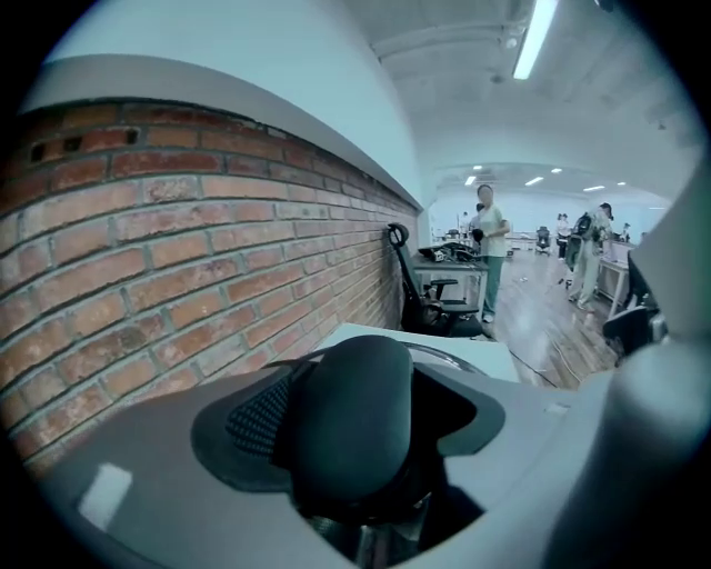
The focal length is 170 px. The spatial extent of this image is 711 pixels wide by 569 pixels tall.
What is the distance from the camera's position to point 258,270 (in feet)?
1.227

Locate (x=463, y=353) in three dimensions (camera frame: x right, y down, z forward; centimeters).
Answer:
(32.3, 20.6, 42.3)

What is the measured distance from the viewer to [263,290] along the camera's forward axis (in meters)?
0.389

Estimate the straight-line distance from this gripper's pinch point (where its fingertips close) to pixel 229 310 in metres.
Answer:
0.343

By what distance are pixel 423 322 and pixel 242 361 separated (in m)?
1.036

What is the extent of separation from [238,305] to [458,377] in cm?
40.5

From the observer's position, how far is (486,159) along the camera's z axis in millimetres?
1763

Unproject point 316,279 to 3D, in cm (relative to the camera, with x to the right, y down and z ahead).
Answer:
(-12.8, -1.6, 55.9)

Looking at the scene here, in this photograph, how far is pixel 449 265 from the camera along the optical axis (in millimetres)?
1458

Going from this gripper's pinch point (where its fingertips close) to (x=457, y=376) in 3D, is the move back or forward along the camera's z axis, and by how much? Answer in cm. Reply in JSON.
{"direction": "back", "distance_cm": 3.0}

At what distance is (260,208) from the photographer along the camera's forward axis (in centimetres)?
36.5

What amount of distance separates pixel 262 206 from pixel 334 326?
0.488m

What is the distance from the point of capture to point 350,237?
29.23 inches

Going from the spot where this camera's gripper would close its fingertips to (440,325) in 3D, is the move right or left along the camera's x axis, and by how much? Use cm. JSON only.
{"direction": "right", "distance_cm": 56.1}

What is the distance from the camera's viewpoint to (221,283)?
11.72 inches

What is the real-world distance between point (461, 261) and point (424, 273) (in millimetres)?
417

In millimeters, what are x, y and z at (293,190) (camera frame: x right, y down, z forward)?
(-181, -283, 453)

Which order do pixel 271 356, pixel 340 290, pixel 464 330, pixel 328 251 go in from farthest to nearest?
pixel 464 330 → pixel 340 290 → pixel 328 251 → pixel 271 356

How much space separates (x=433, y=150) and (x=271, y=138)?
2.838 meters

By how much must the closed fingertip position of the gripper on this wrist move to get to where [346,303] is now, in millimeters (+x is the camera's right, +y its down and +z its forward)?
(-43, 33, 615)

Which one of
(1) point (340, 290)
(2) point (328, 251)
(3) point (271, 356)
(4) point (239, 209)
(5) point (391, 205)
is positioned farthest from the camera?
(5) point (391, 205)

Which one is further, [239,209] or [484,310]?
[484,310]

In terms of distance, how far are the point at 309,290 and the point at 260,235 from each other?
0.752ft

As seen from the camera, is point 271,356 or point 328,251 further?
point 328,251

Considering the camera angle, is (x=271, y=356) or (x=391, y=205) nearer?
(x=271, y=356)

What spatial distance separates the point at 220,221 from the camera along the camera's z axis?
0.936ft

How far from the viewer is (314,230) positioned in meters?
0.545
